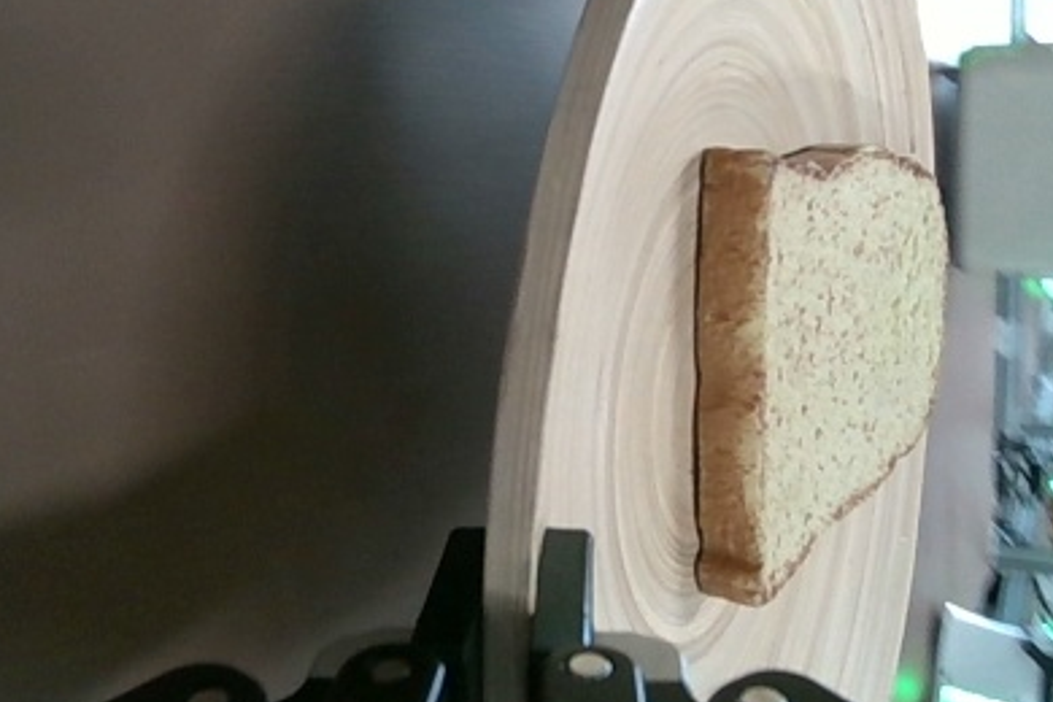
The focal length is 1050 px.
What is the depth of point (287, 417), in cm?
22.3
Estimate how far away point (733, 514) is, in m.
0.26
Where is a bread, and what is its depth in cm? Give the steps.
Location: (822, 238)
Opposite edges: (822, 149), (822, 530)
Apparent size = 530 - 149 = 381 px
Actual size ≈ 10.5 cm
Depth = focal length × actual size / apparent size = 1050 × 10.5 / 381 = 28.9 cm
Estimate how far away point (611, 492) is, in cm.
22.1
